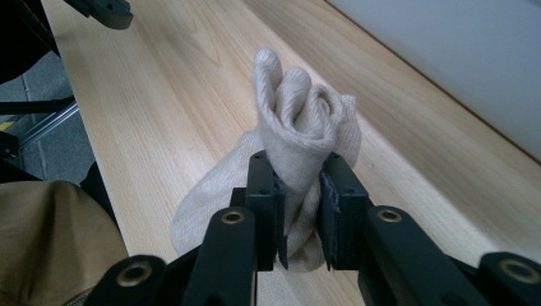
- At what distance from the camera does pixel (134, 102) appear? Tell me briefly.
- The distance from the camera to pixel (134, 102) is 23.1 cm.
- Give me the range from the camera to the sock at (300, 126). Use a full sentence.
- In this image, the depth of the sock at (300, 126) is roughly 8.3 cm.
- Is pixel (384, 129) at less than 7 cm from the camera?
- no
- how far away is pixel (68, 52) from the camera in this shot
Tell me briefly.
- The camera's distance to pixel (68, 52) comes out to 28.4 cm.
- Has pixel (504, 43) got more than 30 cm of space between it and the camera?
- no
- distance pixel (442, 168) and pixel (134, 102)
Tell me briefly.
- As the crow flies, pixel (442, 168) to pixel (134, 102) is 22.8 cm.
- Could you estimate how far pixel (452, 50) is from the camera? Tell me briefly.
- From the lens, pixel (452, 50) is about 13.2 cm away.
